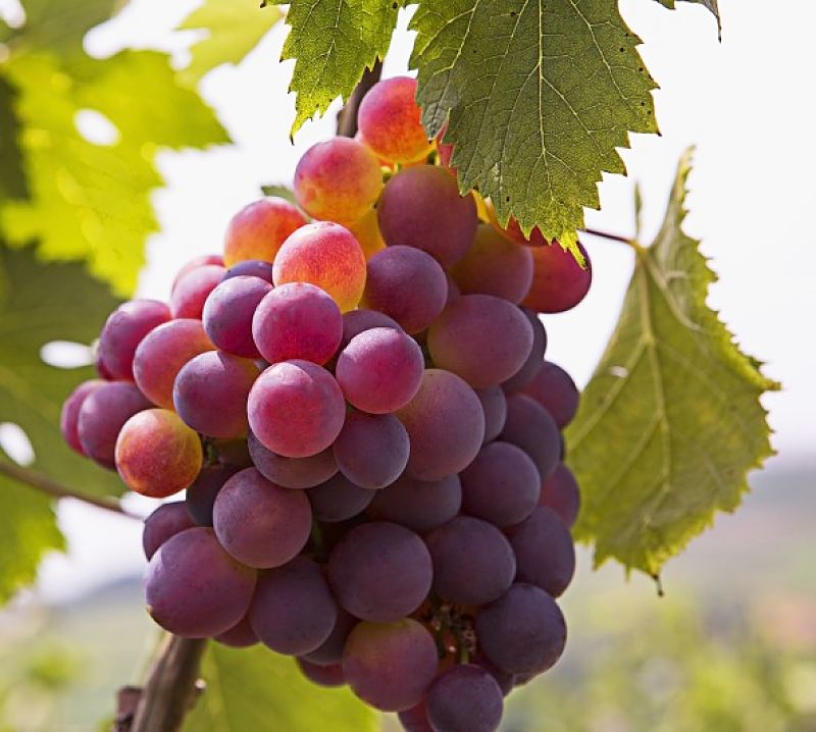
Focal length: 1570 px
i need the depth for point (40, 397)
I need it in inches. No need to be exact. Just the number.
21
In terms of depth, which comes first from the camera: the grape located at (197, 585) or the green leaf located at (667, 411)?
grape
How far into the scene is point (591, 492), counting from the camera, in inches? No need to be exact. Just the number.
16
How much distance separates the camera from point (696, 355), in inches? No need to be exact. Just the number.
16
How far is the orange-tinged grape located at (158, 454) from where the picture was taken, in inches? No need to be exact. Just the number.
12
From the camera, how far is point (488, 627), in inches? No need to be exact. Just the number.
13
